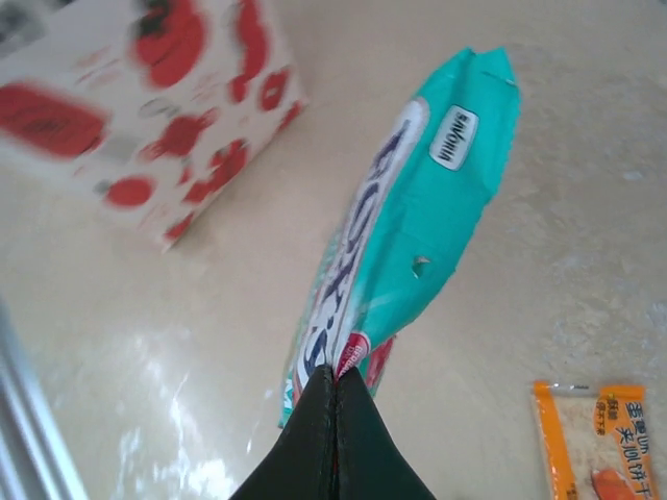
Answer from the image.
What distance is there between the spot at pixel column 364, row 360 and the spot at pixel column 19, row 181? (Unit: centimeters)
Somewhere around 50.8 cm.
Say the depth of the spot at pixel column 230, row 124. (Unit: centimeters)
About 32.8 cm from the camera.
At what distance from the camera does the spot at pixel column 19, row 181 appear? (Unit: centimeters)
Looks like 44.8 cm.
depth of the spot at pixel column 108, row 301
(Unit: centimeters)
I'd say 39.4 cm.
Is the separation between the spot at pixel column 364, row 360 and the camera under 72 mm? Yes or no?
no
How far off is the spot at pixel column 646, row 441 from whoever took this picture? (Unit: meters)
Somewhere near 0.293 m.
